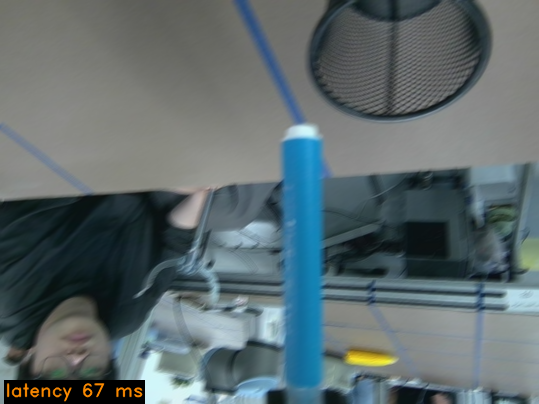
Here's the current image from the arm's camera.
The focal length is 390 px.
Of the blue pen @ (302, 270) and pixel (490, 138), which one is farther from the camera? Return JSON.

{"value": "pixel (490, 138)"}

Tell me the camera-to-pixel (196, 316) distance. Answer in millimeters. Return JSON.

{"value_mm": 1512}

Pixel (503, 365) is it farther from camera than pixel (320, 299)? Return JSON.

{"value": true}

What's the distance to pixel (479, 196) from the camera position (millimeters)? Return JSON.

{"value_mm": 1495}

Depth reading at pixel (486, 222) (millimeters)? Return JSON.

{"value_mm": 1717}

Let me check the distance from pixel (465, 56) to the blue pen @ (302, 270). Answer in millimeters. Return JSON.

{"value_mm": 153}

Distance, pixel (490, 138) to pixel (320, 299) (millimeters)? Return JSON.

{"value_mm": 319}

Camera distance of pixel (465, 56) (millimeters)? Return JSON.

{"value_mm": 204}

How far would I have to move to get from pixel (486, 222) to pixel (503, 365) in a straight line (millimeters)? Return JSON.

{"value_mm": 657}

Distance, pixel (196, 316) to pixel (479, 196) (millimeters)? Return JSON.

{"value_mm": 1190}

